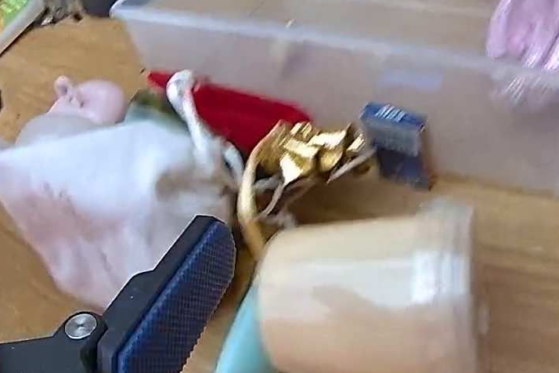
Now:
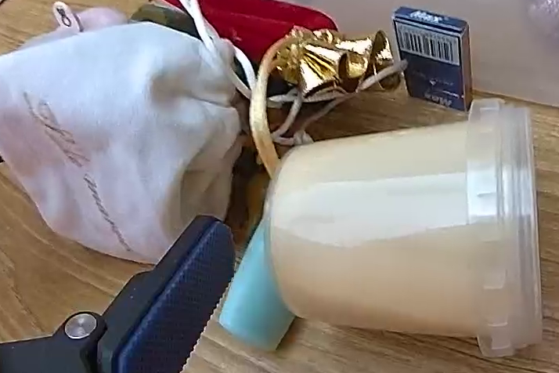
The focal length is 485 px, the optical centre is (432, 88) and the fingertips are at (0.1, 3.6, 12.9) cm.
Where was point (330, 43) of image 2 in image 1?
[307, 138]
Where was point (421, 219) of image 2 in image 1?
[381, 295]
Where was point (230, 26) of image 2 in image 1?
[220, 123]
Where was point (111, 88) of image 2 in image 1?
[122, 184]
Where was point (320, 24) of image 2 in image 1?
[298, 118]
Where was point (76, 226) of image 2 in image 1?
[86, 288]
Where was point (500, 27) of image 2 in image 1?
[460, 115]
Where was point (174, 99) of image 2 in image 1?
[174, 193]
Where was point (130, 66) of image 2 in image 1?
[138, 166]
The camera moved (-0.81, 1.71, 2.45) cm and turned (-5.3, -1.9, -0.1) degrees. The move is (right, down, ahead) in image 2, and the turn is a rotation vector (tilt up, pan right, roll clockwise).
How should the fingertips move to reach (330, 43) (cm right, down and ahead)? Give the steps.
Same point in image 1: (307, 138)
Lens distortion: small
Corrected for the turn = (307, 138) rotated by (5.3, 1.9, 0.1) degrees = (325, 93)
Shift in y = 93 − 43 = 50 px
Pixels from centre = 93 − 88 = 5 px
Depth = (focal length × move down − pixels from centre × move ahead) / shift = (485 × 1.71 − 5 × 2.45) / 50 = (829.35 − 12.25) / 50 = 817.1 / 50 = 16.3 cm
Right of the camera = (x − centre x) × depth / focal length = (330 − 432) × 16.3 / 485 = -3.4 cm
Down from the camera = (y − centre y) × depth / focal length = (43 − 88) × 16.3 / 485 = -1.5 cm
From the fingertips = (right, down, depth) − fingertips = (-3.4, -1.5, 16.3) − (0.1, 3.6, 12.9) = (-3.5, -5.1, 3.4) cm
Would closing now pinch that exact spot? no
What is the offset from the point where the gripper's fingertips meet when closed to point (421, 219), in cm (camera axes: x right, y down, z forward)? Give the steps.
Same point in image 1: (381, 295)
Lens distortion: too large to triangulate
Depth by eye ≈ 10.0 cm
Right of the camera = (x − centre x) × depth / focal length = (421 − 432) × 10.0 / 485 = -0.2 cm
Down from the camera = (y − centre y) × depth / focal length = (219 − 88) × 10.0 / 485 = 2.7 cm
From the fingertips = (right, down, depth) − fingertips = (-0.2, 2.7, 10.0) − (0.1, 3.6, 12.9) = (-0.3, -0.9, -2.9) cm
Would closing now pinch that exact spot? maybe
